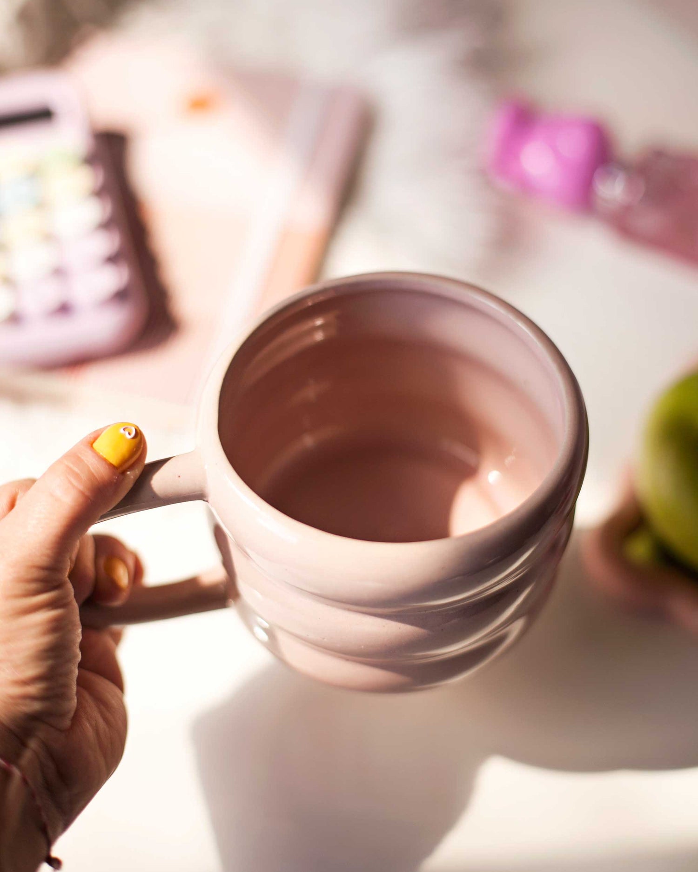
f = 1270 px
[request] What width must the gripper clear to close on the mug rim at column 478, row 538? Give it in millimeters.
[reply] approximately 90 millimeters
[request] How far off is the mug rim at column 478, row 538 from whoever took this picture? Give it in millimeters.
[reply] approximately 281 millimeters
